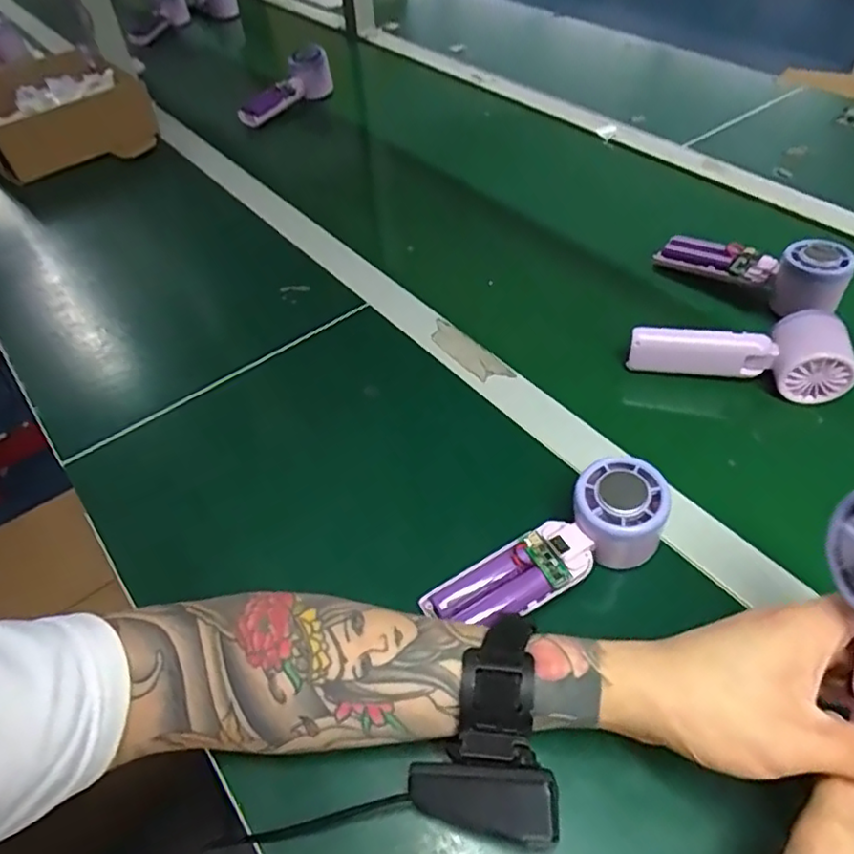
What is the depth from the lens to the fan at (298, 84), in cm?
90.0
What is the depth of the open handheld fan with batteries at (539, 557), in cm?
39.4
